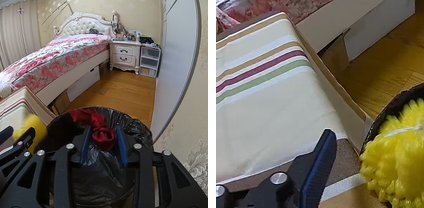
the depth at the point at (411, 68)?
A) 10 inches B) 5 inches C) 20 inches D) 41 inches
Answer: D
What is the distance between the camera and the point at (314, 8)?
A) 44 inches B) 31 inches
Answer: B
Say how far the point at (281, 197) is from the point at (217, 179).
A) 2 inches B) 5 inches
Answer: B
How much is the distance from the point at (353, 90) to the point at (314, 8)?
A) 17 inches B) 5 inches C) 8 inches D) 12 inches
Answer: A
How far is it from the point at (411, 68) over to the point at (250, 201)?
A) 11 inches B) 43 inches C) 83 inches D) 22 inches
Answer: B
